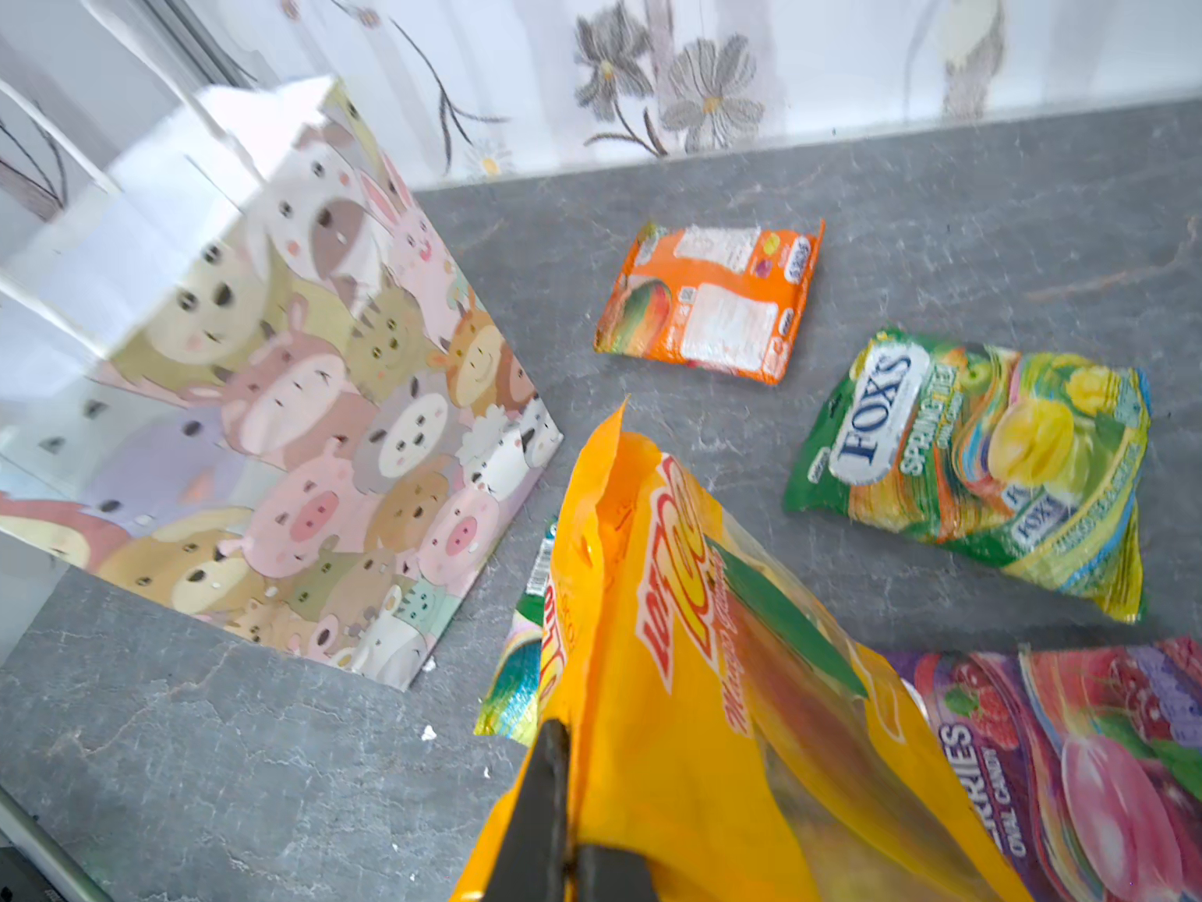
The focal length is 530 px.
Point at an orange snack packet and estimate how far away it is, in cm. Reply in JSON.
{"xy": [714, 287], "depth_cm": 40.7}
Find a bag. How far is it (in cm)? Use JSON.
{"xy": [979, 450], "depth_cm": 28.1}
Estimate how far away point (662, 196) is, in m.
0.523
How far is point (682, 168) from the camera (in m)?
0.534
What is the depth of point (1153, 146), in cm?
37.0
